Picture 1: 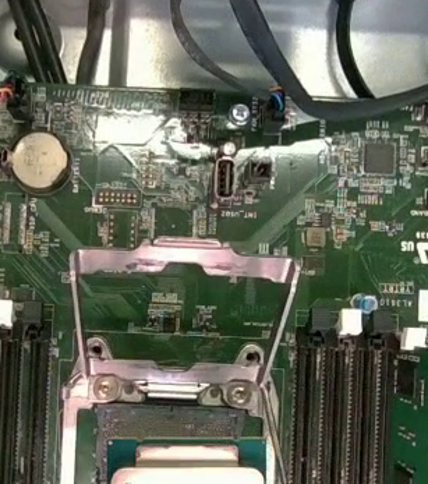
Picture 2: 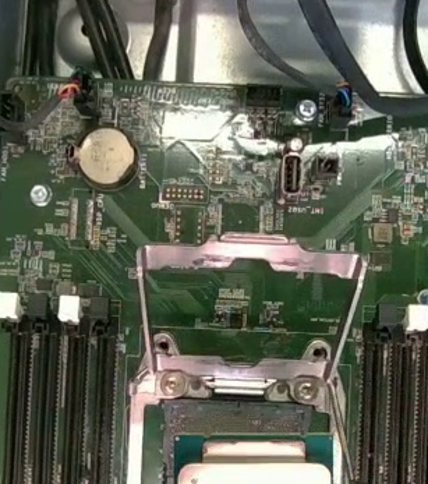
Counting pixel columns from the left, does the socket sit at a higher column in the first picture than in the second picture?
No
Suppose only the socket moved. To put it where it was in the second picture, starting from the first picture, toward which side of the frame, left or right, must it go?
Right
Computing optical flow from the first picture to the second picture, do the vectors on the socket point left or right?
Right
